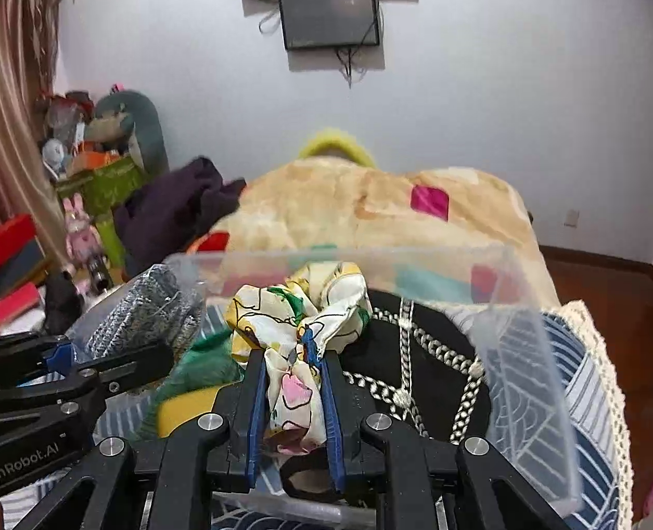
Say the depth of point [221, 121]. Tell me briefly.
Its depth is about 140.6 centimetres.
How far does point [159, 21] sit from point [411, 344]? Tell me briefly.
181.6 centimetres
Which has the larger distance to the camera, point [456, 204] or point [159, 21]? Tell me briefly.
Point [159, 21] lies farther out.
is the camera less than 6 centimetres away from point [254, 517]
No
How far does point [403, 56] lie from the point of view of this shot? Tell me briefly.
Depth: 112.0 centimetres.
Could you check if point [368, 132] is closer to the camera than 60 centimetres?
No
What's the z-distance of point [411, 344] from the camera? Tell me briefly.
15.1 centimetres or so.
